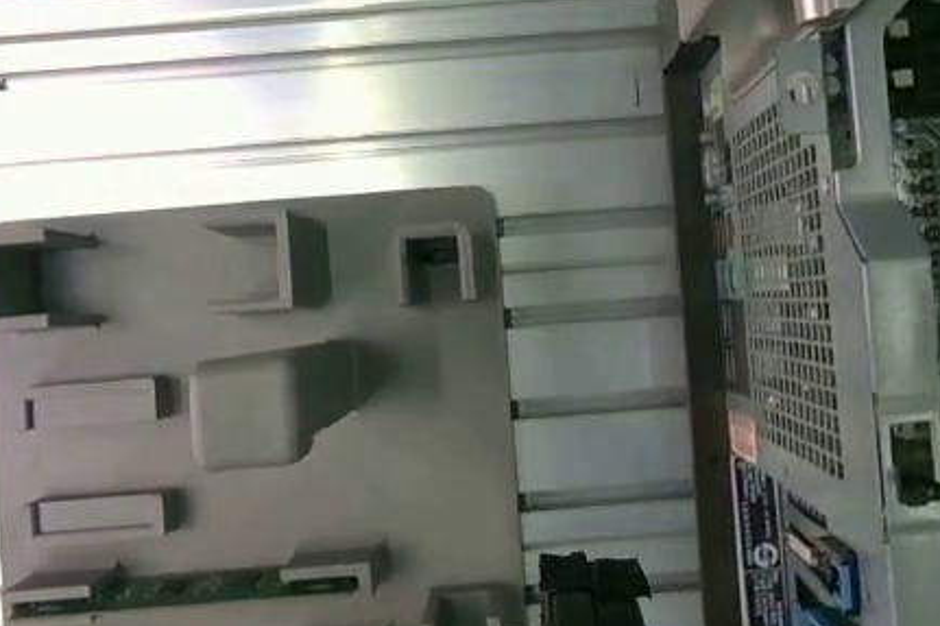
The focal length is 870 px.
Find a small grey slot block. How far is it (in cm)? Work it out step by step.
Position in the image: (114, 515)
Opposite edges: (34, 522), (166, 513)
Apparent size = sqrt((166 - 34)**2 + (522 - 513)**2) = 132 px
Real size ~ 5.6 cm
Distance = focal length * real size / apparent size = 870 * 5.6 / 132 = 36.9 cm
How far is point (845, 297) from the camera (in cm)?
22.0
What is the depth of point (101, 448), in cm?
36.0
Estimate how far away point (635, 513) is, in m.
0.372
